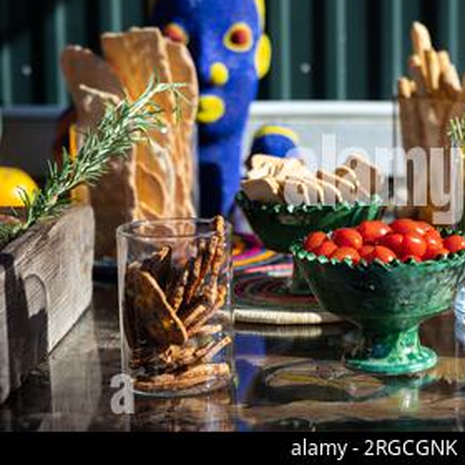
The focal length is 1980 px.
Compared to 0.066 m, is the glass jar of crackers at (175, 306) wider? Yes
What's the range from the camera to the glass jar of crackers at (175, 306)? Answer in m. 1.60 m
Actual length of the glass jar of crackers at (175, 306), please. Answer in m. 0.14 m
